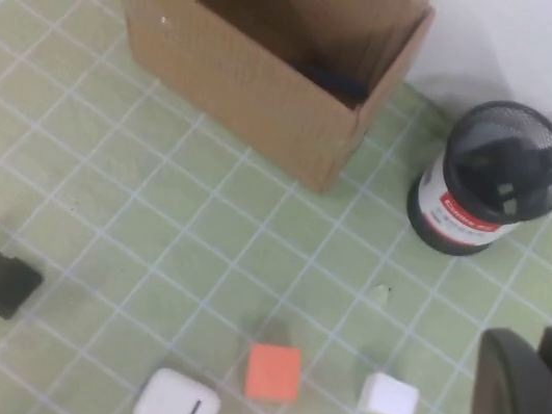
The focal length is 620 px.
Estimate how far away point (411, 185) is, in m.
0.55
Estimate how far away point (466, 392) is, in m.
0.50
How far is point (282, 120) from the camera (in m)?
0.47
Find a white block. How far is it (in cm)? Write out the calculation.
Location: (388, 397)
Edge pixels: (362, 388), (416, 408)
Apparent size = √((416 - 362)² + (408 - 388)²) = 58 px
Real size ≈ 4.2 cm
Distance = focal length × real size / apparent size = 620 × 4.2 / 58 = 44.9 cm
